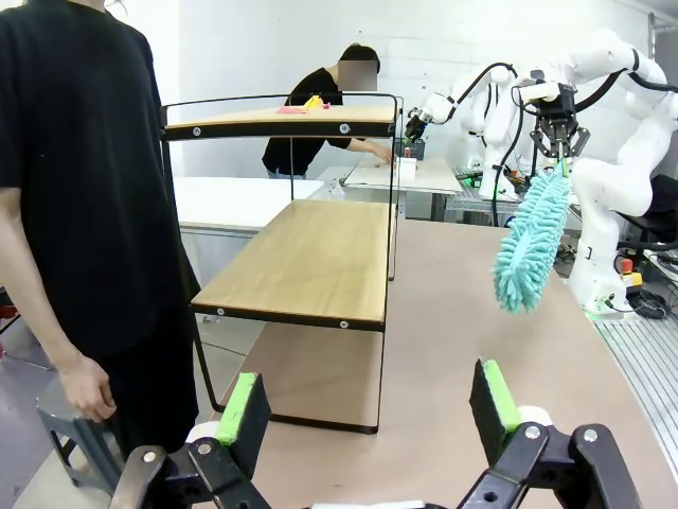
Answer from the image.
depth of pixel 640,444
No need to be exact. about 36 cm
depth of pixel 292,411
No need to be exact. about 46 cm
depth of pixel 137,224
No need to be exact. about 57 cm
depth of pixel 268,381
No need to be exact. about 51 cm
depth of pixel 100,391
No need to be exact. about 51 cm
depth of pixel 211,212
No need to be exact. about 118 cm
